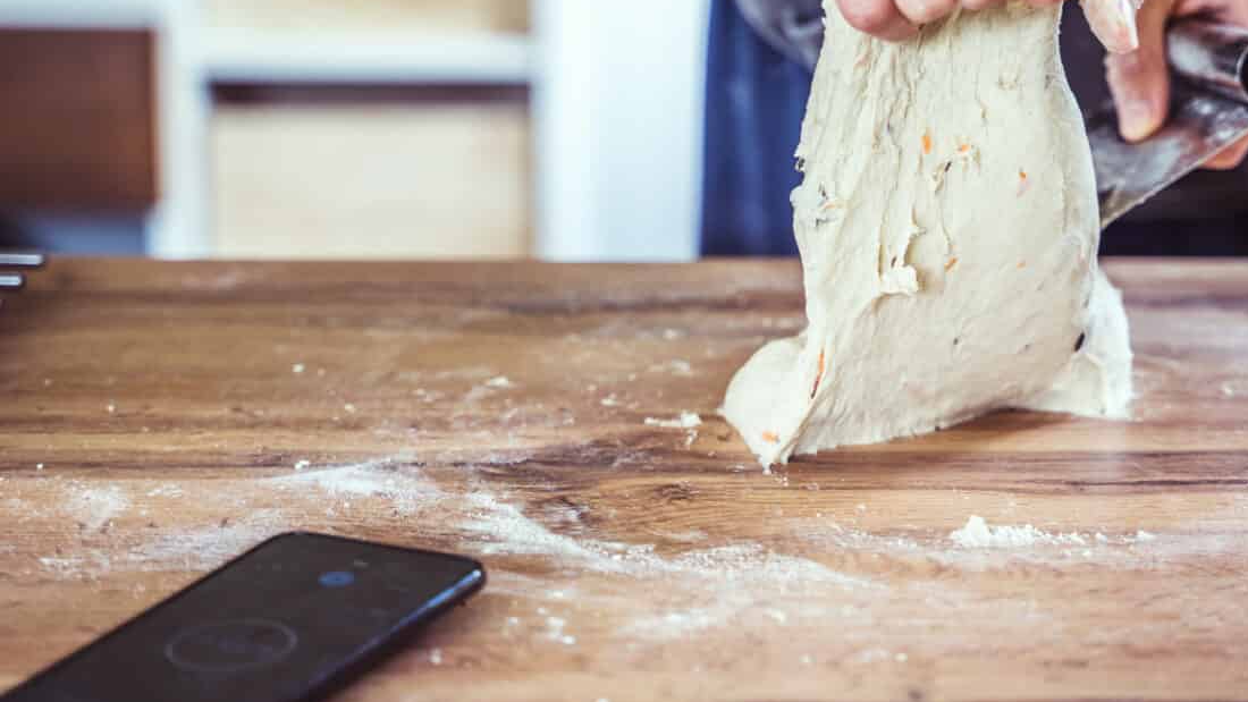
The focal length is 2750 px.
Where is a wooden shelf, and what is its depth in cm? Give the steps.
Position in the image: (367, 57)
Endpoints: (207, 53), (530, 60)
Size in the image = sqrt((530 - 207)**2 + (60 - 53)**2) = 323 px
Physical size ~ 33.0 cm
Depth = focal length * physical size / size in the image = 2750 * 33.0 / 323 = 281.0 cm
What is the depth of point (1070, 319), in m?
1.391
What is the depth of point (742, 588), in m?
1.225
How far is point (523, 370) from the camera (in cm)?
144.7
